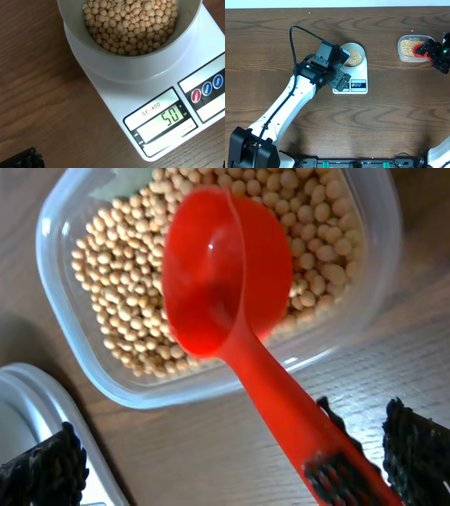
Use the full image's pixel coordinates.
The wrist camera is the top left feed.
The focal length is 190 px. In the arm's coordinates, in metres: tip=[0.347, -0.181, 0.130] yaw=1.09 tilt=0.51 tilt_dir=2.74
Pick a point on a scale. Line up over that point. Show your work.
Scale: pixel (220, 104)
Where the gripper would land: (137, 132)
Gap right in the picture ≈ 0.092 m
Gap up in the picture ≈ 0.031 m
Picture right, in the arm's axes = (cos(yaw), sin(yaw)) = (cos(1.09), sin(1.09)) = (0.462, 0.887)
Picture up, in the arm's axes = (-sin(yaw), cos(yaw)) = (-0.887, 0.462)
Move = gap right × picture right + gap up × picture up = 0.092 × (0.462, 0.887) + 0.031 × (-0.887, 0.462) = (0.015, 0.096) m
Target = tip + move = (0.347, -0.181) + (0.015, 0.096) = (0.362, -0.085) m
Length of the move = √(0.015² + 0.096²) = 0.097 m
Lined up to begin with (within 0.02 m)? 0.097 ≥ 0.02, so no
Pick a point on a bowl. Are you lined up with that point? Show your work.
Bowl: pixel (120, 64)
Where the gripper would land: (137, 132)
Gap right in the picture ≈ -0.016 m
Gap up in the picture ≈ 0.067 m
Picture right, in the arm's axes = (cos(yaw), sin(yaw)) = (cos(1.09), sin(1.09)) = (0.462, 0.887)
Picture up, in the arm's axes = (-sin(yaw), cos(yaw)) = (-0.887, 0.462)
Move = gap right × picture right + gap up × picture up = -0.016 × (0.462, 0.887) + 0.067 × (-0.887, 0.462) = (-0.067, 0.017) m
Target = tip + move = (0.347, -0.181) + (-0.067, 0.017) = (0.280, -0.164) m
Length of the move = √((-0.067)² + 0.017²) = 0.069 m
Lined up (within 0.02 m)? 0.069 ≥ 0.02, so no
